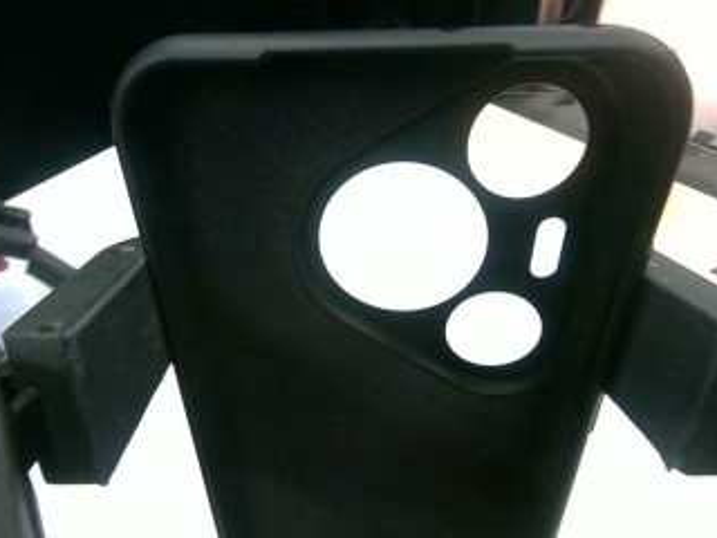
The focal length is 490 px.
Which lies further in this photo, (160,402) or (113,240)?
(113,240)

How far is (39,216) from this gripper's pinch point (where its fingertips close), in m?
0.497

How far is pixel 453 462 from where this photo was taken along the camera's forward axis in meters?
0.090

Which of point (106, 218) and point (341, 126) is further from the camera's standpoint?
point (106, 218)

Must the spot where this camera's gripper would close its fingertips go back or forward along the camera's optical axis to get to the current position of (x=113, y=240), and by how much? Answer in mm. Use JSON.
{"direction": "forward", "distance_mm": 333}

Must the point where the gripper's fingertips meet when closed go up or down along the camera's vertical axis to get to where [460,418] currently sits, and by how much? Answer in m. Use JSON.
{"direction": "down", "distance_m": 0.019}

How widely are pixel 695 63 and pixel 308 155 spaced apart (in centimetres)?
186.8

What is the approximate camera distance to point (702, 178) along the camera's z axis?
131.5 centimetres

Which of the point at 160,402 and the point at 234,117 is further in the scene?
the point at 160,402

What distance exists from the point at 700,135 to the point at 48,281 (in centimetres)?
165.9

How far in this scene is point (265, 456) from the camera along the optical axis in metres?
0.092

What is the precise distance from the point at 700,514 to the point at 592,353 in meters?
0.253

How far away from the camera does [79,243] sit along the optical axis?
1.467ft

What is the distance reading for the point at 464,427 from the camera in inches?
3.40

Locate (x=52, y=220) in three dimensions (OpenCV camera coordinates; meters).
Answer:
(-0.309, -0.049, 0.475)

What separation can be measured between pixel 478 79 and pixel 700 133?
1701mm

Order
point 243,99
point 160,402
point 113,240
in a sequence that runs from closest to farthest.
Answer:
point 243,99
point 160,402
point 113,240

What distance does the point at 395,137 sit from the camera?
0.070 meters

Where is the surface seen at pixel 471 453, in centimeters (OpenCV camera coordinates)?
(2.0, 3.3, 8.9)

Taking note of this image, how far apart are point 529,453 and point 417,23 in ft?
5.223

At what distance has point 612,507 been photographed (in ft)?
0.867

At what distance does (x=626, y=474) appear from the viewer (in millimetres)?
273

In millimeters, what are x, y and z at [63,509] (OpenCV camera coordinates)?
(-184, 150, 293)

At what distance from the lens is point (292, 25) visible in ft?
4.592

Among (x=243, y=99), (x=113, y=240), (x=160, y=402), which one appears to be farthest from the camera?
(x=113, y=240)

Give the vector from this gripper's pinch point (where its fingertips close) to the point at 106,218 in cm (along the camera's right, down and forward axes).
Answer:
(-25.2, -5.6, 35.5)
